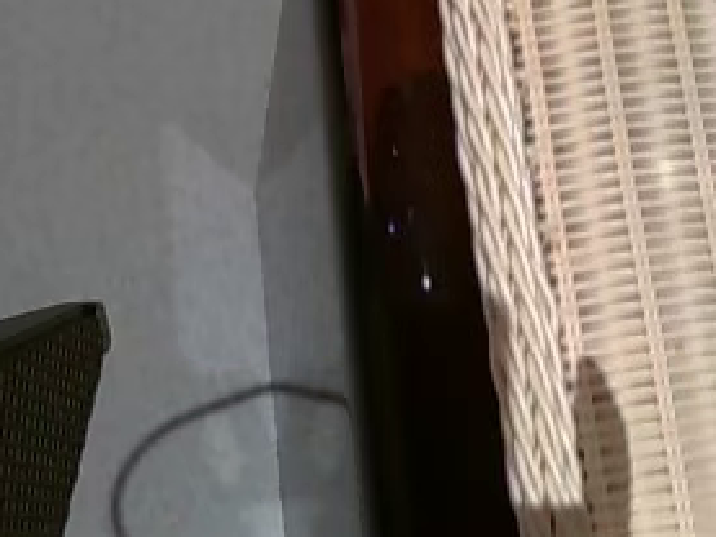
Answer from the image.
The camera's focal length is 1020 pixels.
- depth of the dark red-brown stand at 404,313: 12 in
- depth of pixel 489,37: 10 in
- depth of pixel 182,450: 25 in
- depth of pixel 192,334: 26 in
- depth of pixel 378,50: 12 in
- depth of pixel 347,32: 13 in
